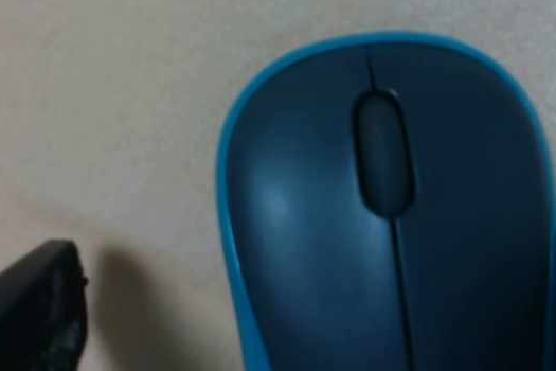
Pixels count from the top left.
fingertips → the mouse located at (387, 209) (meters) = 0.029
